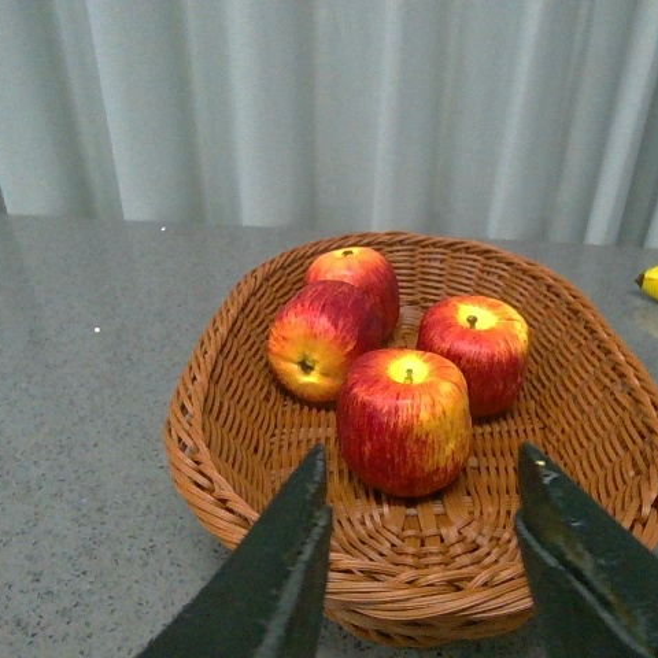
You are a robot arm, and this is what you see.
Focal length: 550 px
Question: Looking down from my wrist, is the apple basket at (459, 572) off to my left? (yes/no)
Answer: no

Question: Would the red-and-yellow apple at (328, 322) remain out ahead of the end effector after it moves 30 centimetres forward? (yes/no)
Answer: no

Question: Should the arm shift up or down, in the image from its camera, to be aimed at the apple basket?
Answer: down

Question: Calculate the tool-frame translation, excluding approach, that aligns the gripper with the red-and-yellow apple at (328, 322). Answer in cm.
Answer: left: 2.8 centimetres, down: 7.8 centimetres

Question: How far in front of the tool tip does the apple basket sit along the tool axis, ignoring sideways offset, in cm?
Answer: 3.7 centimetres

